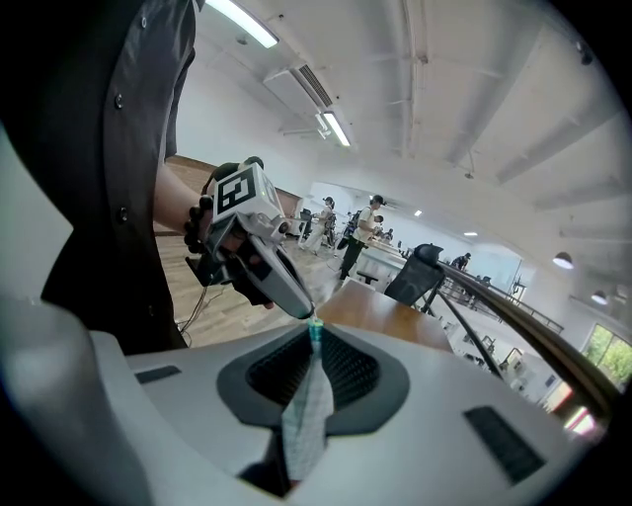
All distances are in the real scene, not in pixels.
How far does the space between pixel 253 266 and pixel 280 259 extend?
4.5 centimetres

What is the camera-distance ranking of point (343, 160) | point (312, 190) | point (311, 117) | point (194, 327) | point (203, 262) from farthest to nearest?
1. point (312, 190)
2. point (343, 160)
3. point (311, 117)
4. point (194, 327)
5. point (203, 262)

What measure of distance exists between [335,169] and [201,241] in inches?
189.84

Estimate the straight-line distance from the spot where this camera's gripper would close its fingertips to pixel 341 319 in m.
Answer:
0.451

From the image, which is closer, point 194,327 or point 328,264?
point 194,327

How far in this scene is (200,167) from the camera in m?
2.089

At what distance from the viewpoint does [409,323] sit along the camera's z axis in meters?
0.583

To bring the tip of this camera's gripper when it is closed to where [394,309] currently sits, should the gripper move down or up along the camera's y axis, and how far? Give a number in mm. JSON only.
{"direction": "down", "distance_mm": 256}

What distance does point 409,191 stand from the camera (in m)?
3.414

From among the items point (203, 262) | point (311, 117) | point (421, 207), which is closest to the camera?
point (203, 262)

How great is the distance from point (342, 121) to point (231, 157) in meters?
2.441

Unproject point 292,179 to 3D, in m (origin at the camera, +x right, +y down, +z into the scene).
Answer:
(-0.682, -2.024, 4.003)

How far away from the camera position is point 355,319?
0.523 m

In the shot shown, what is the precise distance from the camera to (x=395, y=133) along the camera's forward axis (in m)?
2.613

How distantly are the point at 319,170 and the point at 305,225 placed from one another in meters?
1.935

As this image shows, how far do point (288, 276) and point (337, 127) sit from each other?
3251 millimetres

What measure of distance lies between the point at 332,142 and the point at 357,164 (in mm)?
974

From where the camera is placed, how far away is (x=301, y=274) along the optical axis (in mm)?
2518

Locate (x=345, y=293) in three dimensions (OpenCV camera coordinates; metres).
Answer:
(0.143, 0.216, 0.716)

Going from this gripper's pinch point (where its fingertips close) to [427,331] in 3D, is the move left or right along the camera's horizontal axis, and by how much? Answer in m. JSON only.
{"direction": "right", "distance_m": 0.522}

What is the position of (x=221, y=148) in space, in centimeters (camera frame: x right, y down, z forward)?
(-180.5, -192.5, 221.7)

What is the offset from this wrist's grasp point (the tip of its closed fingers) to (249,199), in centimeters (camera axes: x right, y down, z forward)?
(-6.3, -10.6, 3.6)

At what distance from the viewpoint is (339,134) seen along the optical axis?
2586 millimetres

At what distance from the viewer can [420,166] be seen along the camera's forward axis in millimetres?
3143

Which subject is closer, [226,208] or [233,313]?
[226,208]

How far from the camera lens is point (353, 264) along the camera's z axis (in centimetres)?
252.8

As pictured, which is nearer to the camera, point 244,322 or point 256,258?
point 256,258
